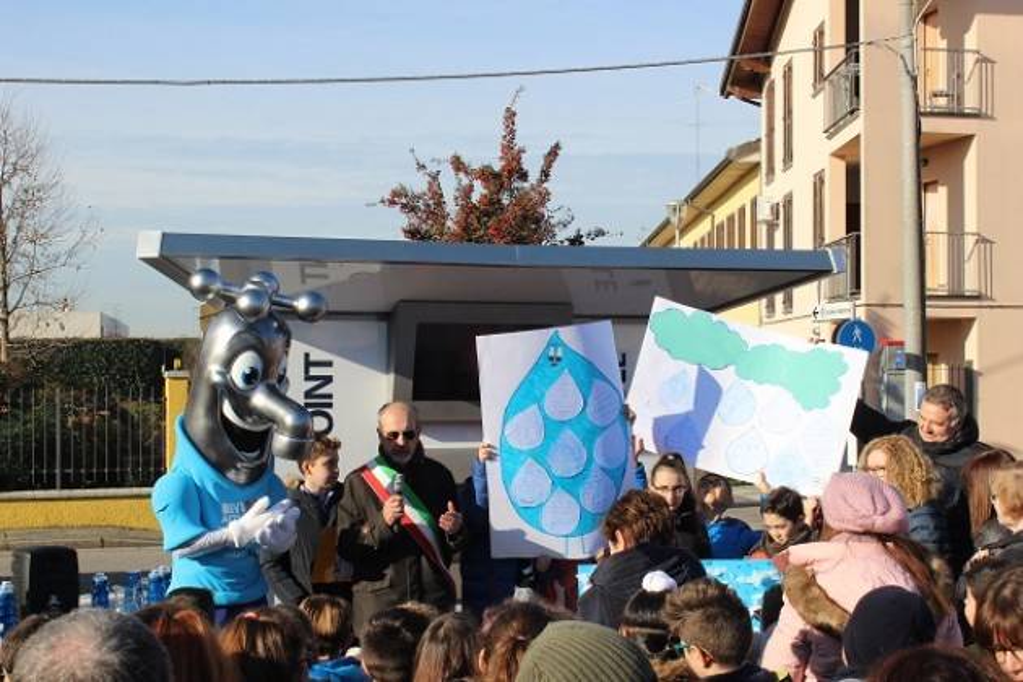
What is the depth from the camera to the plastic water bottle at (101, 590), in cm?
632.8
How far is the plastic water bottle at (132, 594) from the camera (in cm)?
676.6
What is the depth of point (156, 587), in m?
6.586
